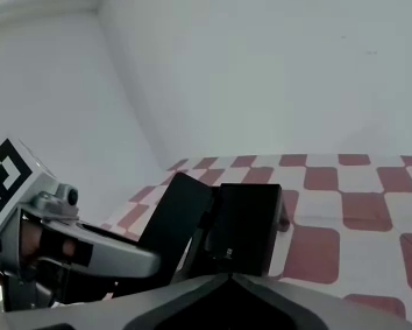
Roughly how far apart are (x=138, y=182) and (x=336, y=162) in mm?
1487

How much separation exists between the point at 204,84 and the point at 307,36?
0.621m

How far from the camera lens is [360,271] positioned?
12.9 centimetres

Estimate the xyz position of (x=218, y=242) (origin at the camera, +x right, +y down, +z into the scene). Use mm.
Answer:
(11, 74, 160)

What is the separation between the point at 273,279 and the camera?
0.170 metres

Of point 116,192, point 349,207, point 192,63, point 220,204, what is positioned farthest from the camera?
point 116,192

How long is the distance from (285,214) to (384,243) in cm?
13.8

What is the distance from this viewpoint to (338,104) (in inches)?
27.60

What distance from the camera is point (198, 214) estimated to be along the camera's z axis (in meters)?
0.171

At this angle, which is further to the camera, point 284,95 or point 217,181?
point 284,95

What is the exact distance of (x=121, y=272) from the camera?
116 mm

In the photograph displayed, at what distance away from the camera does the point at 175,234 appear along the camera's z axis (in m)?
0.161

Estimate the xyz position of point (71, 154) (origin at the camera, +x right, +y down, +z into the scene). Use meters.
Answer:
(-0.928, -0.091, 1.099)

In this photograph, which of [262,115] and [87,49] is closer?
[262,115]

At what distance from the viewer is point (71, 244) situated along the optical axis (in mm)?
106

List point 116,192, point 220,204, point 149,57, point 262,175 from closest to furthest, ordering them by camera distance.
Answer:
1. point 220,204
2. point 262,175
3. point 149,57
4. point 116,192

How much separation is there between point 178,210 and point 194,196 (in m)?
0.022

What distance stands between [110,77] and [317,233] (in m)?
1.691

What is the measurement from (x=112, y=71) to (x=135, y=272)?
1.670 meters

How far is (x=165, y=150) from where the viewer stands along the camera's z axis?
5.082 feet

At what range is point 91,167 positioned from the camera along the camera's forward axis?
120.8 cm

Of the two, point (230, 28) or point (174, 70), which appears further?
point (174, 70)

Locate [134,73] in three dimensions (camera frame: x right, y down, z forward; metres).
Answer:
(-0.568, -0.713, 1.306)
